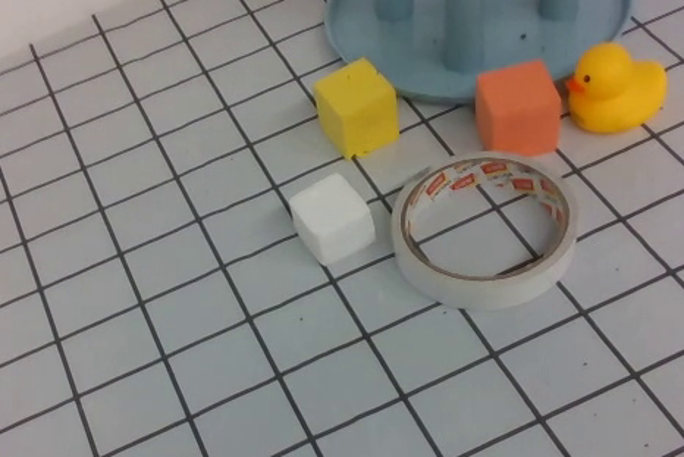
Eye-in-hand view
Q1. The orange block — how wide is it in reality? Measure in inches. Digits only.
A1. 1.7

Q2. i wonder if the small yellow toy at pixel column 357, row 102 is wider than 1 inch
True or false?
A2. true

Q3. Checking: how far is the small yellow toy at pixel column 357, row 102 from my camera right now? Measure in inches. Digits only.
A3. 19.5

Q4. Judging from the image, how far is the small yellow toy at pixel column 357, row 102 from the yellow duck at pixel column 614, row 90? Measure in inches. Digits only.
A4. 5.4

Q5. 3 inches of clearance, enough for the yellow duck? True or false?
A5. true

